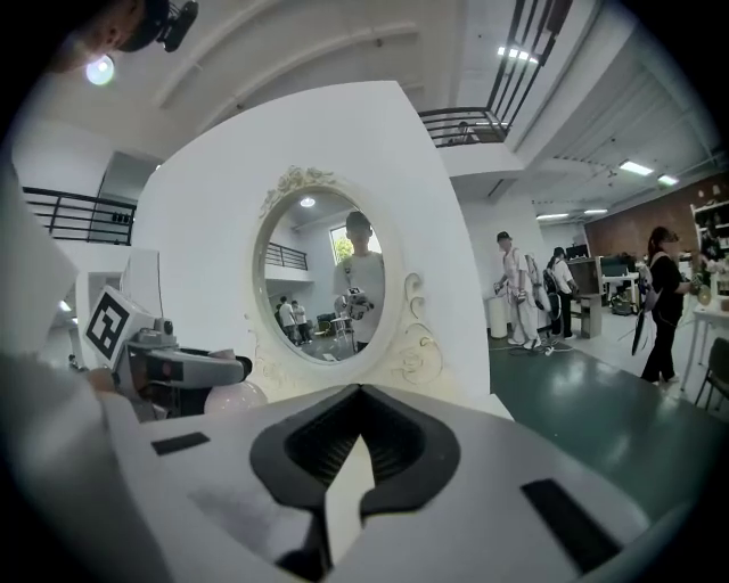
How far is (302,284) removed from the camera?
0.55m

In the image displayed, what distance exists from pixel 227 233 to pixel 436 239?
75.2 cm

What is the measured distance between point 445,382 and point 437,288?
0.25 meters

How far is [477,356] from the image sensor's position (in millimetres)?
417

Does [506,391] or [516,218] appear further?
[516,218]

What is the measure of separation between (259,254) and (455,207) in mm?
645

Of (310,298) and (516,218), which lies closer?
(310,298)

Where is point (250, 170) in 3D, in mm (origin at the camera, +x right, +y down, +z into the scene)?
(-462, -505, 526)

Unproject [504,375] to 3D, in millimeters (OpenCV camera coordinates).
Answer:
(1595, 915, 1555)

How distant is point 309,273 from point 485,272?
313.2 cm

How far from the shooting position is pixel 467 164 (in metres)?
1.55

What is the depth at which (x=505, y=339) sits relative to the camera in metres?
2.42

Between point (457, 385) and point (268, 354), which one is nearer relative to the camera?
point (457, 385)

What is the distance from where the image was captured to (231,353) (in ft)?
0.51

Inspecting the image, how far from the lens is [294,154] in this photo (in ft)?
1.58

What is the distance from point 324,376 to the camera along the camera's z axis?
0.50m

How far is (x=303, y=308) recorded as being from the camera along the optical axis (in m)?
0.55

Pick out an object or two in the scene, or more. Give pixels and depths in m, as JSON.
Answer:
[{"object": "container", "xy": [237, 400], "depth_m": 0.128}]
